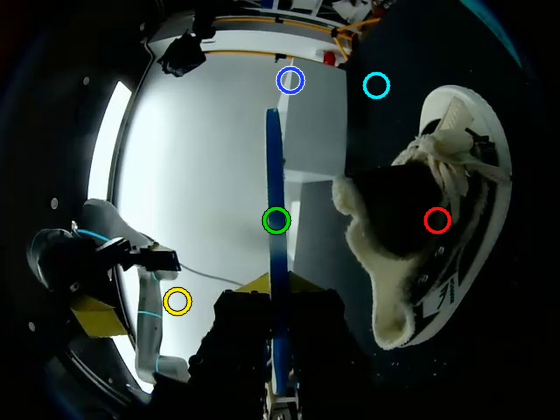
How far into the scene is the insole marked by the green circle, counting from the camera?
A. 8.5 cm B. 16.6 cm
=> A
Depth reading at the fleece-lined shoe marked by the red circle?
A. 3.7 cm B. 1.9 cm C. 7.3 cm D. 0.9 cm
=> C
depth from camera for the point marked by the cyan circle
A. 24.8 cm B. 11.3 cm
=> A
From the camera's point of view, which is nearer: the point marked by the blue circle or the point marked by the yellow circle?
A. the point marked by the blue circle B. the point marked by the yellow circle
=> A
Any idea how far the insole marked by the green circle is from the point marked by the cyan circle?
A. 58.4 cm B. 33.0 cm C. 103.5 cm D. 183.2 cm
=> B
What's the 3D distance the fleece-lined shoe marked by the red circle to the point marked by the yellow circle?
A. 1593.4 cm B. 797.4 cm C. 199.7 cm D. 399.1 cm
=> C
